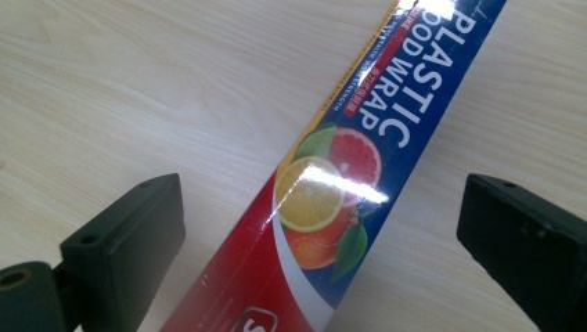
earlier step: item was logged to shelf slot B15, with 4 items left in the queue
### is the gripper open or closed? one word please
open

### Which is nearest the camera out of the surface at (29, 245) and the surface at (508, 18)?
surface at (29, 245)

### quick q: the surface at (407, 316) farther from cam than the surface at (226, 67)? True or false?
false

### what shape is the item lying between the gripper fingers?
it's a long, narrow rectangular box.

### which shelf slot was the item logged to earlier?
it was logged to shelf slot B15.

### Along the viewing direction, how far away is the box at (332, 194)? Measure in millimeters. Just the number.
111

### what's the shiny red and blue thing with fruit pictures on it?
a box of plastic food wrap

